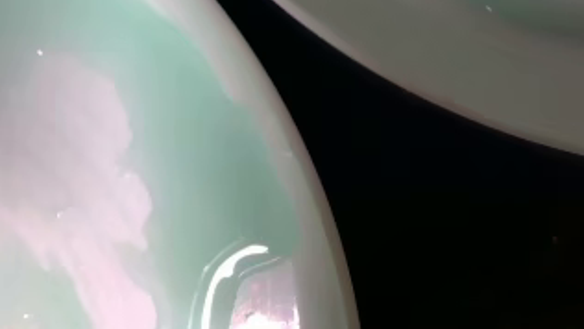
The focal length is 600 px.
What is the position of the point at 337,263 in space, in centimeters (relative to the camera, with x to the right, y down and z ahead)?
(0.7, 1.5, 9.0)

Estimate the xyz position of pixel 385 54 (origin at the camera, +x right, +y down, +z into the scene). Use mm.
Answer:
(14, -17, 91)

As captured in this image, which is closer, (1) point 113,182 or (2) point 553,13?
(2) point 553,13

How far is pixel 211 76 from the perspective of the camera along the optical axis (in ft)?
0.32

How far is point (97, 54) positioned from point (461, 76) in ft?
0.20

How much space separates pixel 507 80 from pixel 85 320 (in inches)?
3.33

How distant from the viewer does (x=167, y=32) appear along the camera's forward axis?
0.10 metres

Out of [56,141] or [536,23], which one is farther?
[56,141]

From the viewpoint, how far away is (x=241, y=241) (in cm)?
9.9

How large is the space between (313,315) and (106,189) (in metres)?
0.04

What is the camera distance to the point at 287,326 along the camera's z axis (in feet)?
0.32

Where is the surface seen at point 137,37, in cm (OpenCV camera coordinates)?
(-2.5, -2.1, 10.1)

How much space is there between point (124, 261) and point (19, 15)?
0.151 ft

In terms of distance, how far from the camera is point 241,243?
0.325 feet

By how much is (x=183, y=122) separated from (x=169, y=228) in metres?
0.02

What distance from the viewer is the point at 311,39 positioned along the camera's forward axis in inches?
3.90

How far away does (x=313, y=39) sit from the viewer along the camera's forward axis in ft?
0.33

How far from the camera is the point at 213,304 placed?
103 mm

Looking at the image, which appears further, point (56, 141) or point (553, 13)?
point (56, 141)

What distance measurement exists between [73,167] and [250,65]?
1.55 inches

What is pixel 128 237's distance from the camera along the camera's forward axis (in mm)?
107
